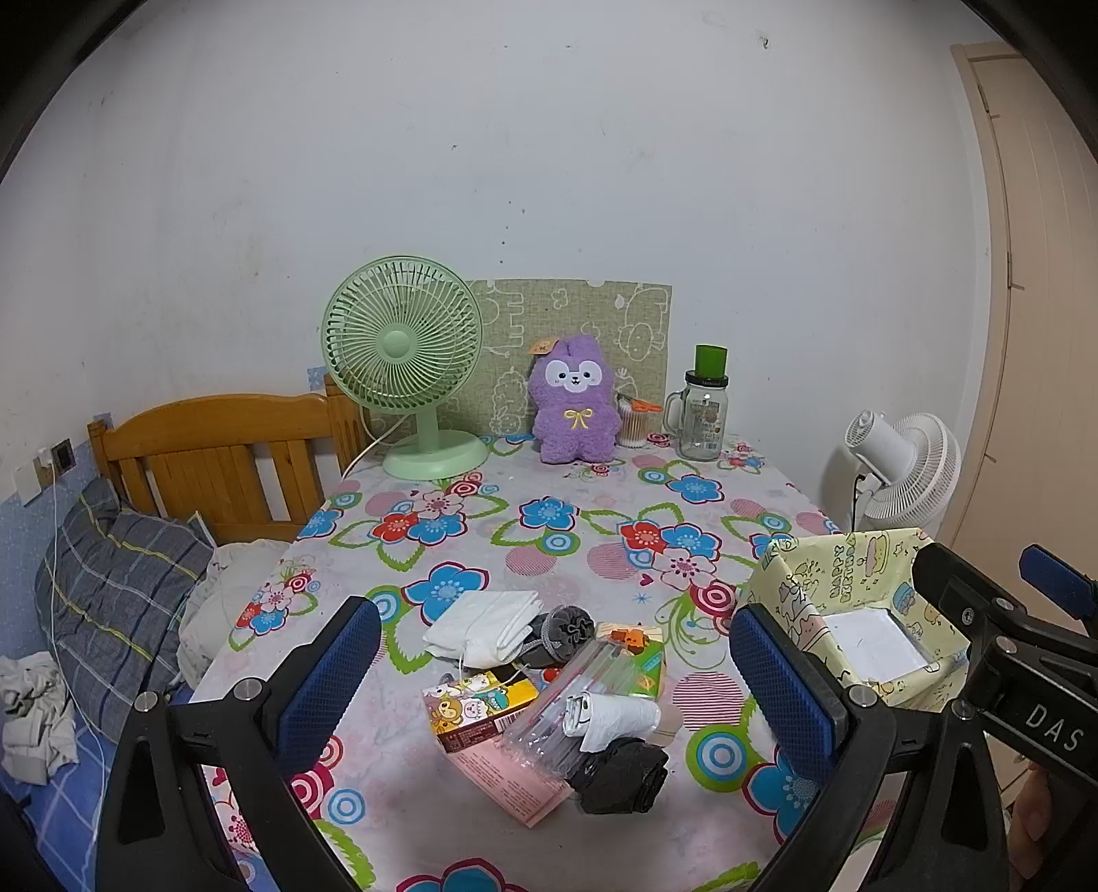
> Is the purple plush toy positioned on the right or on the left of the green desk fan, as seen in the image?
Right
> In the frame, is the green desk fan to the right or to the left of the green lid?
Left
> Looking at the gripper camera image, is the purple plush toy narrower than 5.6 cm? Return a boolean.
False
